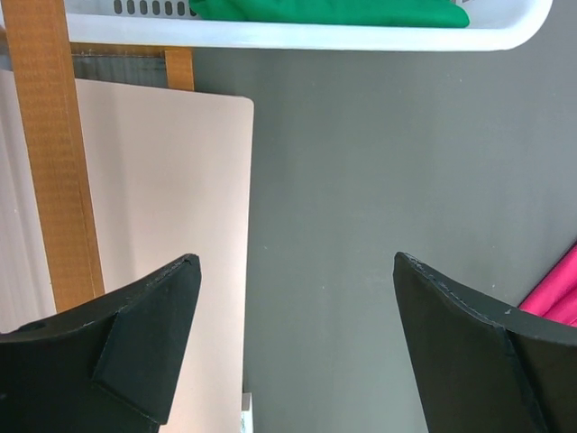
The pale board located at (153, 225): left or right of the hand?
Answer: left
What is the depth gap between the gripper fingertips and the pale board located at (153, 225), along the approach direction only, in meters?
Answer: about 0.089m
